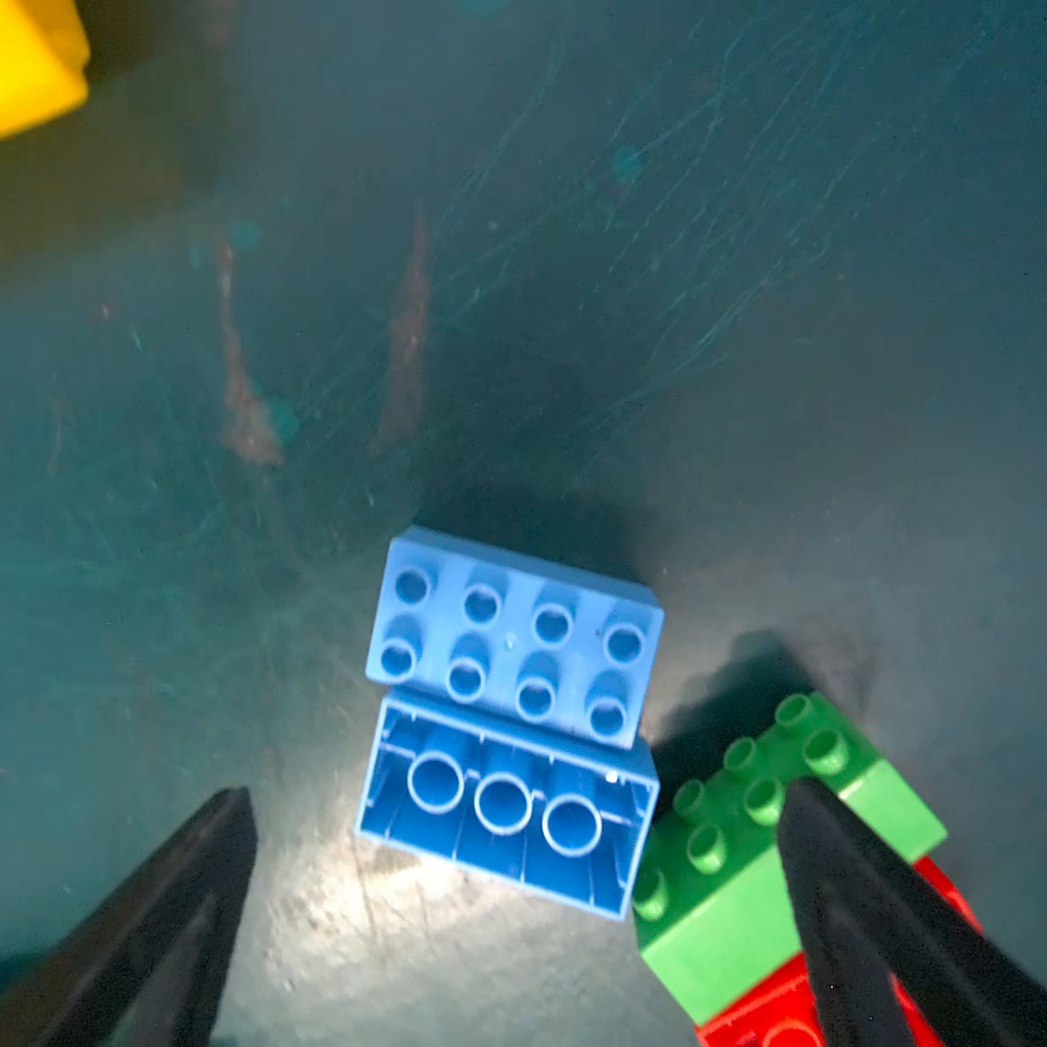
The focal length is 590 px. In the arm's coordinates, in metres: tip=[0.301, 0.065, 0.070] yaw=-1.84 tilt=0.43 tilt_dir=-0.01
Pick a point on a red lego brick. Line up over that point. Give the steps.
Red lego brick: pixel (791, 1012)
Spot straight below the gripper: (505, 720)
Gap right in the image ≈ 0.063 m
Gap up in the image ≈ -0.058 m
Image right, in the arm's axes = (cos(yaw), sin(yaw)) = (cos(-1.84), sin(-1.84)) = (-0.266, -0.964)
Image up, in the arm's axes = (-sin(yaw), cos(yaw)) = (0.964, -0.266)
Move = gap right · image right + gap up · image up = 0.063 · (-0.266, -0.964) + (-0.058) · (0.964, -0.266) = (-0.073, -0.045) m
New position = tip + move = (0.301, 0.065) + (-0.073, -0.045) = (0.228, 0.020) m
Distance to move = √((-0.073)² + (-0.045)²) = 0.086 m
Lined up to begin with (within 0.02 m)? 0.086 ≥ 0.02, so no
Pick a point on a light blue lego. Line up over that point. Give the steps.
Light blue lego: pixel (512, 634)
Spot straight below the gripper: (505, 720)
Gap right in the image ≈ 0.001 m
Gap up in the image ≈ 0.018 m
Image right, in the arm's axes = (cos(yaw), sin(yaw)) = (cos(-1.84), sin(-1.84)) = (-0.266, -0.964)
Image up, in the arm's axes = (-sin(yaw), cos(yaw)) = (0.964, -0.266)
Move = gap right · image right + gap up · image up = 0.001 · (-0.266, -0.964) + 0.018 · (0.964, -0.266) = (0.017, -0.006) m
New position = tip + move = (0.301, 0.065) + (0.017, -0.006) = (0.318, 0.059) m
Distance to move = √(0.017² + (-0.006)²) = 0.018 m
Lined up to begin with (within 0.02 m)? 0.018 < 0.02, so yes
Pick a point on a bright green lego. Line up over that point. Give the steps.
Bright green lego: pixel (710, 896)
Spot straight below the gripper: (505, 720)
Gap right in the image ≈ 0.044 m
Gap up in the image ≈ -0.031 m
Image right, in the arm's axes = (cos(yaw), sin(yaw)) = (cos(-1.84), sin(-1.84)) = (-0.266, -0.964)
Image up, in the arm's axes = (-sin(yaw), cos(yaw)) = (0.964, -0.266)
Move = gap right · image right + gap up · image up = 0.044 · (-0.266, -0.964) + (-0.031) · (0.964, -0.266) = (-0.042, -0.034) m
New position = tip + move = (0.301, 0.065) + (-0.042, -0.034) = (0.259, 0.031) m
Distance to move = √((-0.042)² + (-0.034)²) = 0.054 m
Lined up to begin with (within 0.02 m)? 0.054 ≥ 0.02, so no
